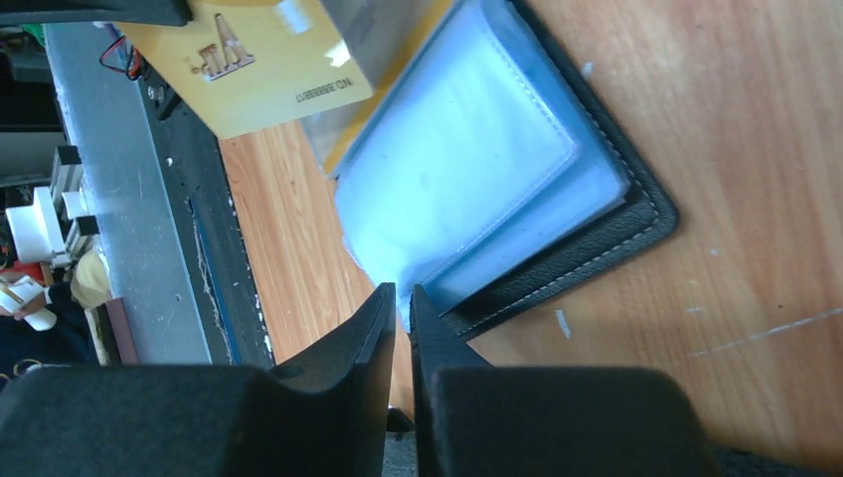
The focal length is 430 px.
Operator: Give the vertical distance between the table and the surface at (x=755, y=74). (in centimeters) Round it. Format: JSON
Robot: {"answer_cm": 0}
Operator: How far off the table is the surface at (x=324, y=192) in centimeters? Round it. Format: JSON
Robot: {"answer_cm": 0}
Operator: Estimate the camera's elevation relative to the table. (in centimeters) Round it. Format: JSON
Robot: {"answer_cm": 11}
